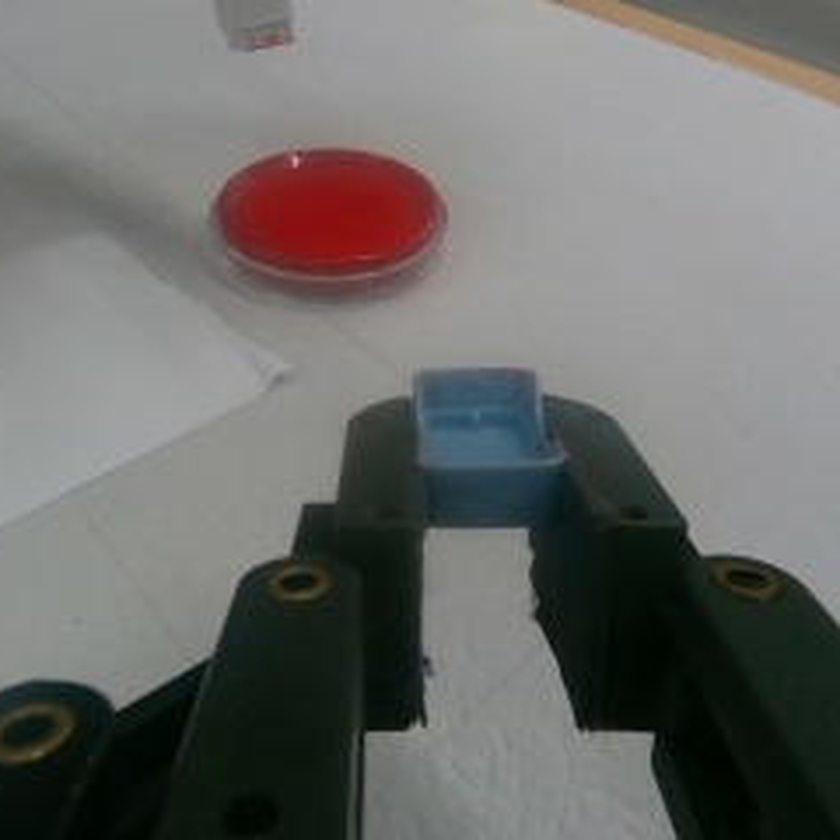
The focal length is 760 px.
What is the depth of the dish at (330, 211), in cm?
25.2
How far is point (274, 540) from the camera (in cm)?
17.9
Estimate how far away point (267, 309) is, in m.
0.239
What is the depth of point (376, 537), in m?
0.073
